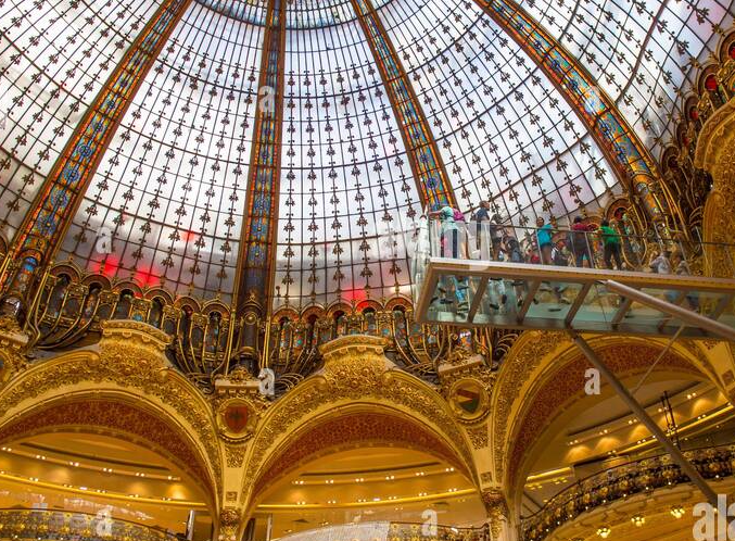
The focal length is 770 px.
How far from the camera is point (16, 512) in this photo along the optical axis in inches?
831

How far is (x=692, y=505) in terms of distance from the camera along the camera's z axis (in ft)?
58.4

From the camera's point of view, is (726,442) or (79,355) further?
(79,355)

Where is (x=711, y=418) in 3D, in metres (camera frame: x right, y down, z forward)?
(9.65, 4.16, 20.74)

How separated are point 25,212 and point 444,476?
15.6m

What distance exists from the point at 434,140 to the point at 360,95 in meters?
2.84

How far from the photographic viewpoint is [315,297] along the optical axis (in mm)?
26063

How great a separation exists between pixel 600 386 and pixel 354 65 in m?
12.6

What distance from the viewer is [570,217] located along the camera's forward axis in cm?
2242

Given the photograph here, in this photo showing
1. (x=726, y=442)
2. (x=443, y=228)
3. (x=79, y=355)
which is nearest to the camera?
(x=443, y=228)

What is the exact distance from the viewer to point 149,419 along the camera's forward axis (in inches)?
970

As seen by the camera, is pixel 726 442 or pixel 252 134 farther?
pixel 252 134

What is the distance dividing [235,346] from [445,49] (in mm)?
11544

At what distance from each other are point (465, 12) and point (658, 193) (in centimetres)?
817

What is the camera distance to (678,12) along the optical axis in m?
18.4

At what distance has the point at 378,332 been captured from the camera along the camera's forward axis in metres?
24.8

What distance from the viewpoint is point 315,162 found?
25.7 meters

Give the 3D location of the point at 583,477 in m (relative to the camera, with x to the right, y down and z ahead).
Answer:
(6.25, 5.97, 21.62)

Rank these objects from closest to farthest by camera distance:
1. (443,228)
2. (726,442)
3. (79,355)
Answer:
(443,228) < (726,442) < (79,355)

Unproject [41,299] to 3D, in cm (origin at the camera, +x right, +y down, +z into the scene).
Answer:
(-967, 89, 2396)

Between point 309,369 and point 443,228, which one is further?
point 309,369

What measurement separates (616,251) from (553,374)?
26.0 feet

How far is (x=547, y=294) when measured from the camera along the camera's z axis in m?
13.0
